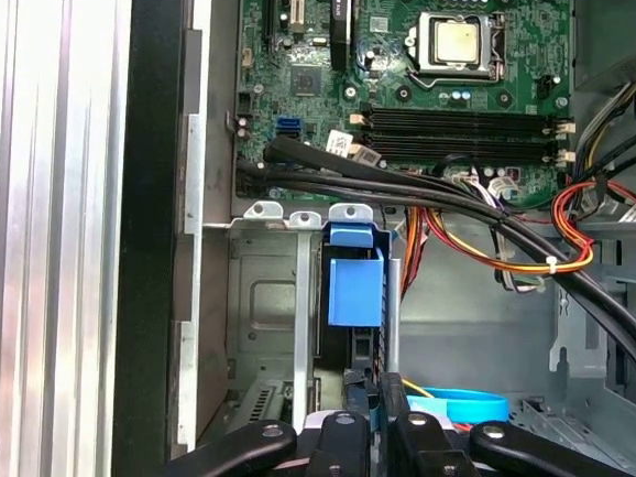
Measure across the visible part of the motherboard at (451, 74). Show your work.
True size ≈ 24.5 cm
Endpoints: (239, 73), (569, 76)
Size in pixels = √((569 − 239)² + (76 − 73)²) = 330 px
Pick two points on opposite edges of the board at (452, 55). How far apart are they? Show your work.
True size ≈ 23.7 cm
Endpoints: (251, 55), (569, 55)
Size in pixels = 569 − 251 = 318 px
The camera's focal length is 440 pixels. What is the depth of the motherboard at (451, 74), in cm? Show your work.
Distance = focal length × true size ÷ size in pixels = 440 × 24.5 ÷ 330 = 32.7 cm
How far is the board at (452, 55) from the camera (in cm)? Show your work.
Distance = focal length × true size ÷ size in pixels = 440 × 23.7 ÷ 318 = 32.8 cm
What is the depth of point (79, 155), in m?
0.324
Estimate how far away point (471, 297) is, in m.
0.331
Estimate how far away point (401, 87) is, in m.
0.316
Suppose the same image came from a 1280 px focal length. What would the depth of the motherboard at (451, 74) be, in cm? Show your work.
Distance = focal length × true size ÷ size in pixels = 1280 × 24.5 ÷ 330 = 95.0 cm
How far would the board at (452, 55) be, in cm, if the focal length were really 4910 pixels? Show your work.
Distance = focal length × true size ÷ size in pixels = 4910 × 23.7 ÷ 318 = 365.9 cm
